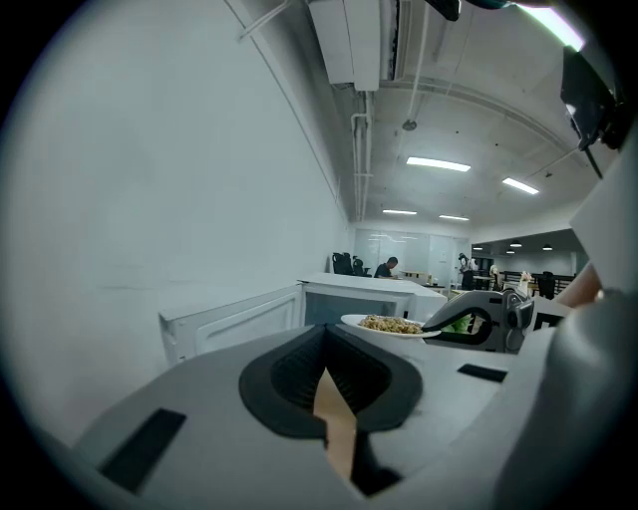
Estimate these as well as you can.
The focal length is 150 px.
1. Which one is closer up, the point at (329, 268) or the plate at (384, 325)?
The plate at (384, 325)
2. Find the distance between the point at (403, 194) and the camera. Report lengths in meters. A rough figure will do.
4.64 m
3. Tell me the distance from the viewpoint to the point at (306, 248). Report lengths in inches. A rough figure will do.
59 in
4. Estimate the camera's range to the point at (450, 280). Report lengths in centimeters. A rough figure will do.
438 cm
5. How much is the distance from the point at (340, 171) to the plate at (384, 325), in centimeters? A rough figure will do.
331 cm
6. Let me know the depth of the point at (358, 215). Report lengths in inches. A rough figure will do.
207 in
